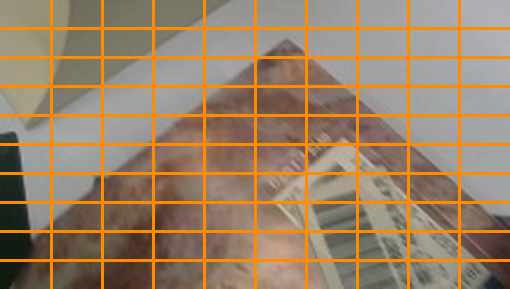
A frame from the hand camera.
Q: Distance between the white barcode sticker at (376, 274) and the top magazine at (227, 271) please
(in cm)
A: 2.7 cm
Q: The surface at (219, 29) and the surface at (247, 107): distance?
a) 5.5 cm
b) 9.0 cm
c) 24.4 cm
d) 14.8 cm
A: a)
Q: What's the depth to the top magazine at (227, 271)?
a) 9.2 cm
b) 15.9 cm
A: a)
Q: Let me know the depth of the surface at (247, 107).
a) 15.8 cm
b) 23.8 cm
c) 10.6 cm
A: c)
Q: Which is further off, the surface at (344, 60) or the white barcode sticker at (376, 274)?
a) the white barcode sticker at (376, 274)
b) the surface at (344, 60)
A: b)
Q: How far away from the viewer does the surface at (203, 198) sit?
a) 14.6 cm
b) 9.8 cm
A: b)
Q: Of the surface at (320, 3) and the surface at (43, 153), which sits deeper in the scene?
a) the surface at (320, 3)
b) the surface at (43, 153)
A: a)
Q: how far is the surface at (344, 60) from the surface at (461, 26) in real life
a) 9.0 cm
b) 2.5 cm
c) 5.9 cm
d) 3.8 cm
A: d)
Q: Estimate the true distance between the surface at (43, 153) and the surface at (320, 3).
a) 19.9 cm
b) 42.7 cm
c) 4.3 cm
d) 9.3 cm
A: d)
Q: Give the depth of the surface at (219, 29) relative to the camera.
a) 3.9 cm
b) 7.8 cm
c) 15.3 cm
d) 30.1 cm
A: c)
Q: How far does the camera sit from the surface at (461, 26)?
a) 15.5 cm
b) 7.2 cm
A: a)
